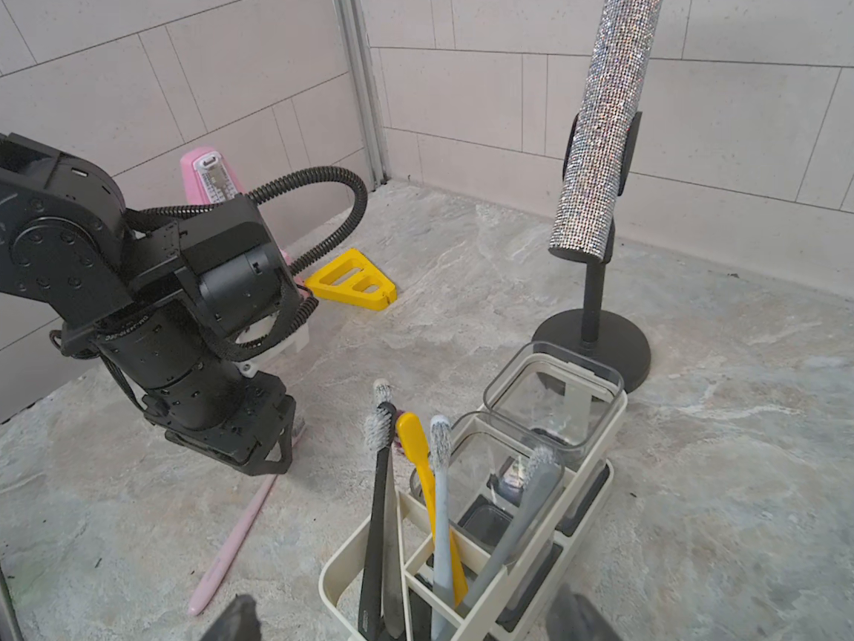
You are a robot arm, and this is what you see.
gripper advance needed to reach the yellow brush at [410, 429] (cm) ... 13.9
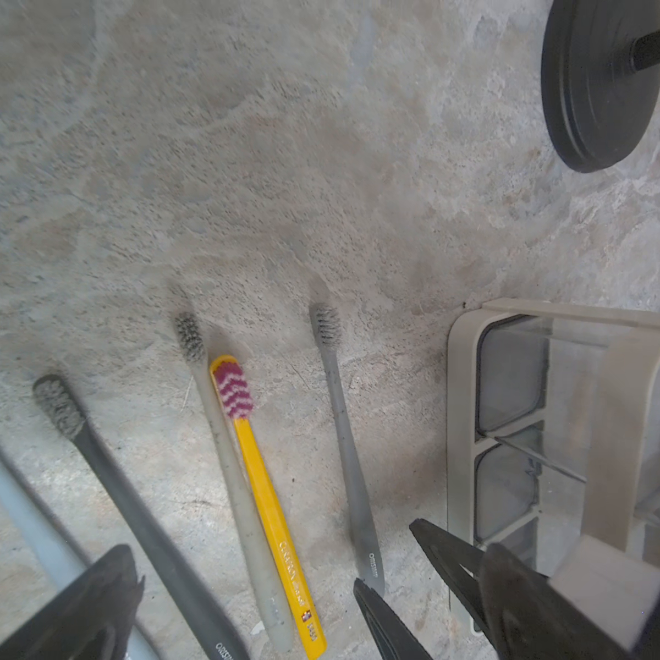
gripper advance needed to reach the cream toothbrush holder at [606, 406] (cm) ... 6.2
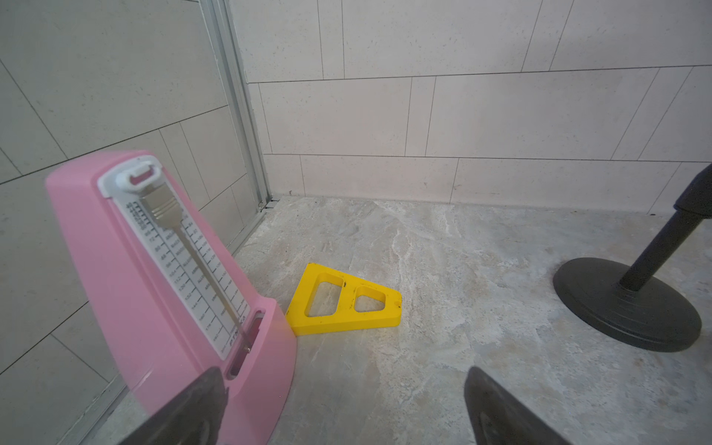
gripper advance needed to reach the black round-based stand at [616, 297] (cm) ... 14.2
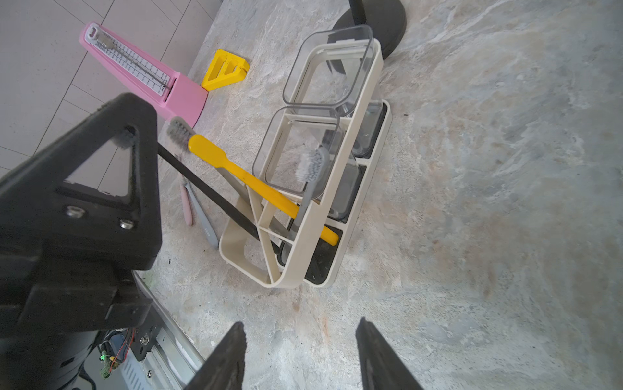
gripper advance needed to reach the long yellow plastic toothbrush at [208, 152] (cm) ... 8.4
